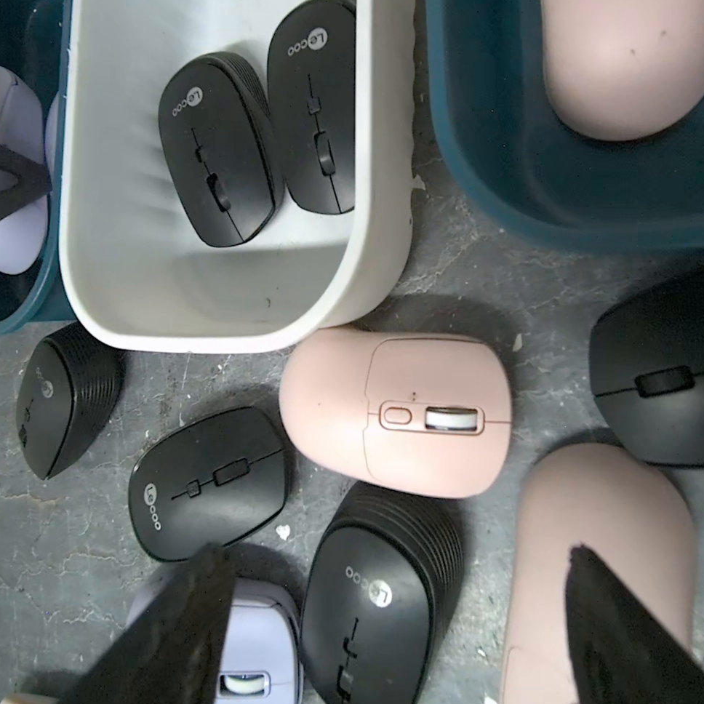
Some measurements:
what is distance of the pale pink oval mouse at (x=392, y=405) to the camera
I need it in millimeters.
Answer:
Roughly 183 millimeters.
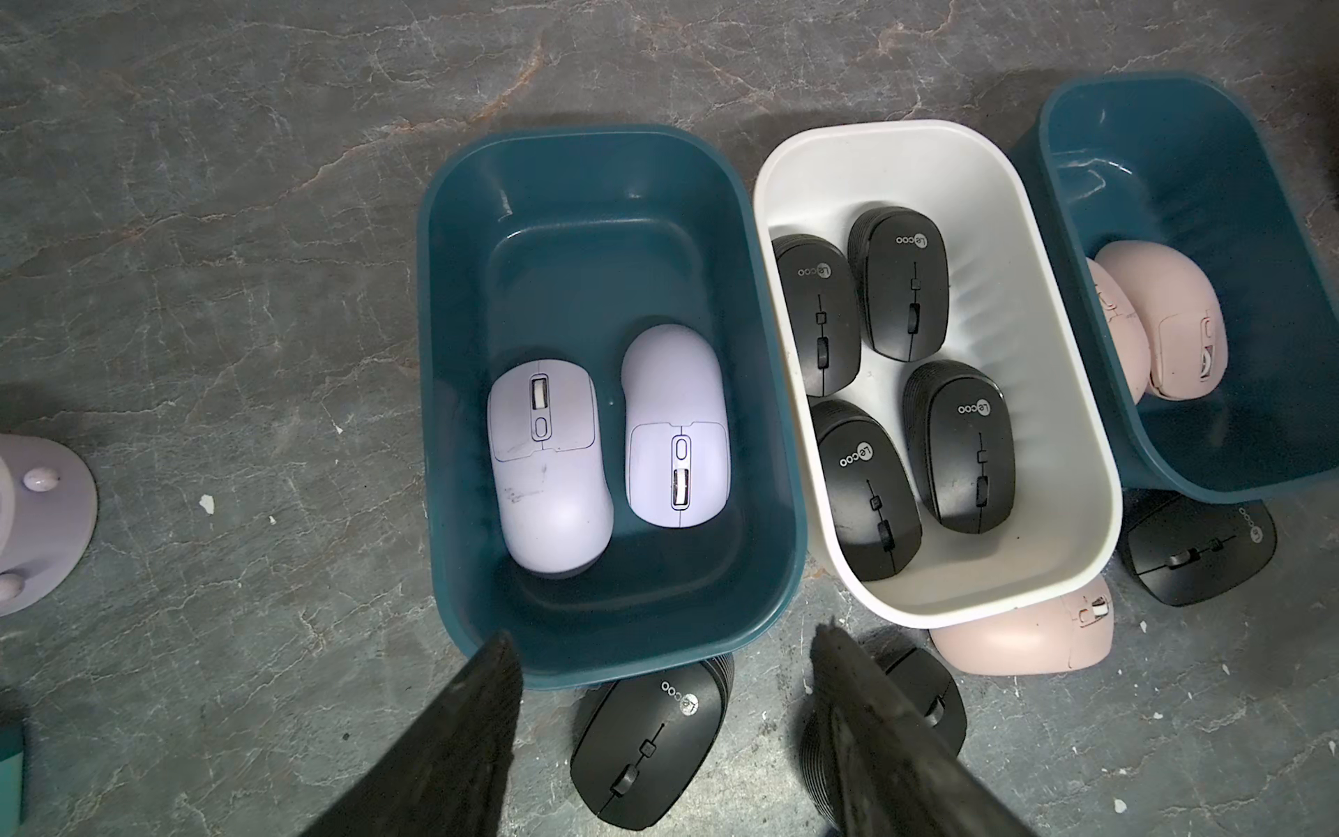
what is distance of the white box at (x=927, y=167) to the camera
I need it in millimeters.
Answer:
Roughly 293 millimeters.
